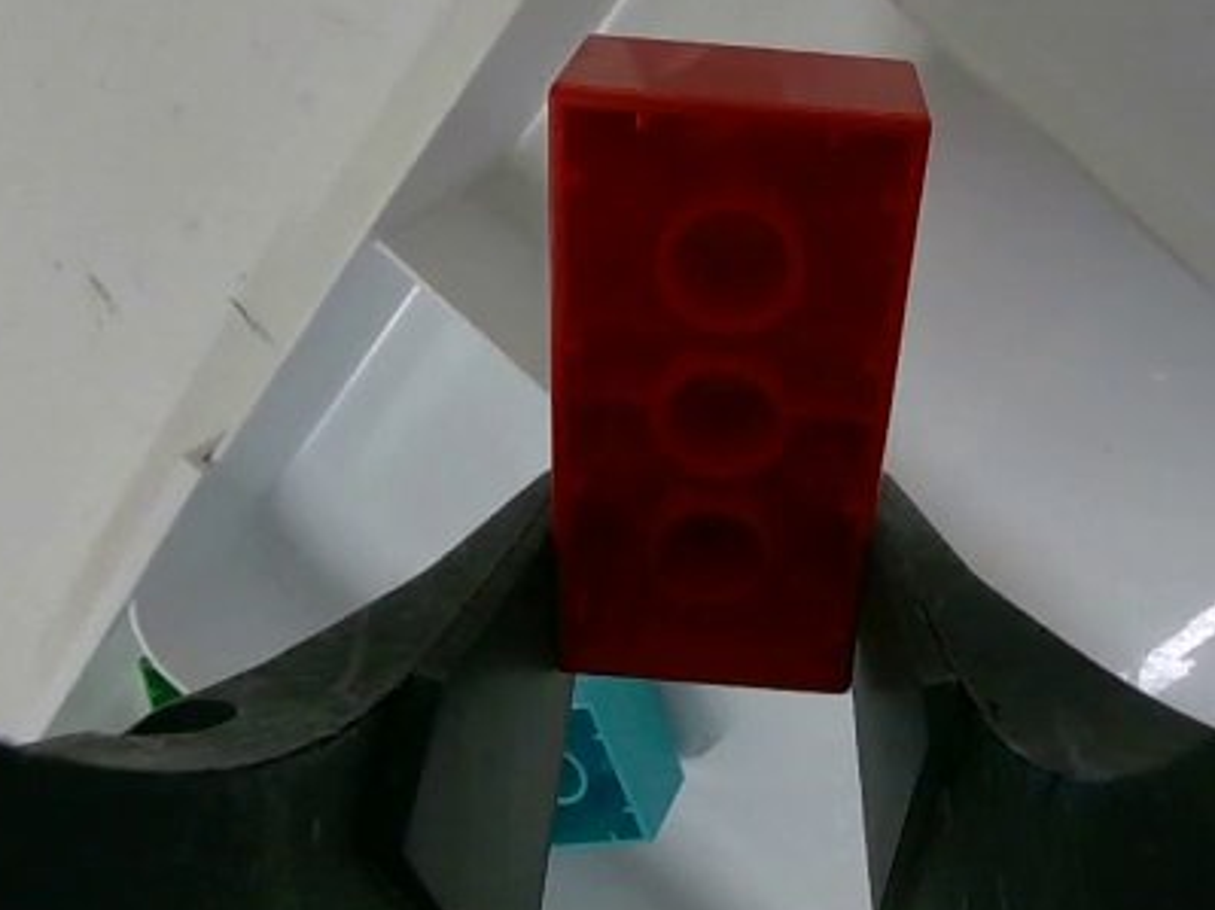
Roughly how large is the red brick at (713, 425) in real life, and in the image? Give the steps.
True span ≈ 6.6 cm
Edge pixels: (692, 680), (745, 49)
Span in pixels = √((745 - 692)² + (680 - 49)²) = 633 px
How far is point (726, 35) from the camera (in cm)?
19.0
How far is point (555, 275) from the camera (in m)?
0.11
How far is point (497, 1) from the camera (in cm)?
20.2
